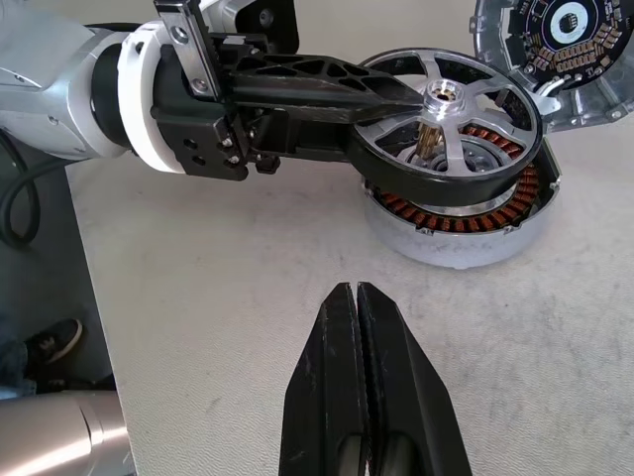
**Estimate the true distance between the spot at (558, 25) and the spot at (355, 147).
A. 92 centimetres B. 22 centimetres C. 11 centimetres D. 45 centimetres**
C

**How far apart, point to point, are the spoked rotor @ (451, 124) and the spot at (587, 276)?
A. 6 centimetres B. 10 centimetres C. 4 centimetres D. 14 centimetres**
B

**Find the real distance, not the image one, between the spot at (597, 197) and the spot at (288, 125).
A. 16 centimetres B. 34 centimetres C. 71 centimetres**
A

